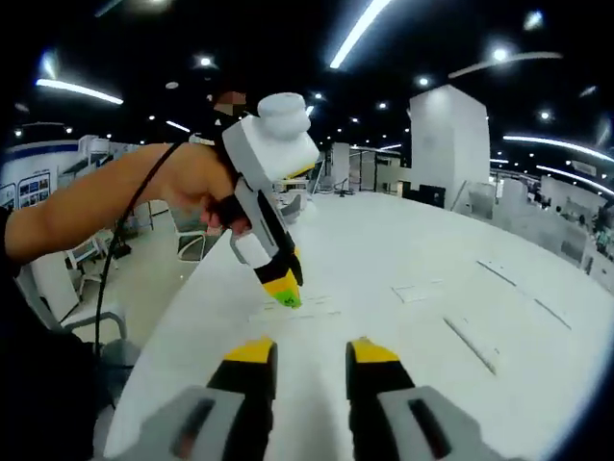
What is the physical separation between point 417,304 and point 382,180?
6360 mm

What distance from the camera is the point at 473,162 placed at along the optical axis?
6.992ft

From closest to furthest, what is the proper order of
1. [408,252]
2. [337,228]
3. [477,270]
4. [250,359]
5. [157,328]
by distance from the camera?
[250,359], [157,328], [477,270], [408,252], [337,228]

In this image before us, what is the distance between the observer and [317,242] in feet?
1.521

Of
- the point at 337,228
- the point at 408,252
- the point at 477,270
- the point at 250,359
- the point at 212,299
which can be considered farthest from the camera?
the point at 337,228

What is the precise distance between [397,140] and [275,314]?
585.1 cm

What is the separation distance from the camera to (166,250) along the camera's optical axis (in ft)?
7.464

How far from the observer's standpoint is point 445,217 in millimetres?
815

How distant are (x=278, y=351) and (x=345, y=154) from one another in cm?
685.5

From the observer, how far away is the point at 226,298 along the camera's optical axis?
0.792 feet

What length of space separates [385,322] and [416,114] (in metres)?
3.700

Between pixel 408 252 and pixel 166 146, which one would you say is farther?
pixel 408 252

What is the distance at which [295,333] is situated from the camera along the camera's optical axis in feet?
0.610

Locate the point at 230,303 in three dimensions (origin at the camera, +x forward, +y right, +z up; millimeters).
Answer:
(232, -97, -91)

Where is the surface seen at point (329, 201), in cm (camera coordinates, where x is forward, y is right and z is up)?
(114.9, 12.9, 16.6)

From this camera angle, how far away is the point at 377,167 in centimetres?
589.9

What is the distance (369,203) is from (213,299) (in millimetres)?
1032

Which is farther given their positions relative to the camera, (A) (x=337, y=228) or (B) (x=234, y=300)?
(A) (x=337, y=228)

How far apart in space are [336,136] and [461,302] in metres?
6.488

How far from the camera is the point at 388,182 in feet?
19.138

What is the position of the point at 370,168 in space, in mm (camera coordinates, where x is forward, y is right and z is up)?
(6145, 2027, 2017)

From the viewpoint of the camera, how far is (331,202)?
1116 mm

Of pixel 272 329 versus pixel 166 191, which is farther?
pixel 272 329
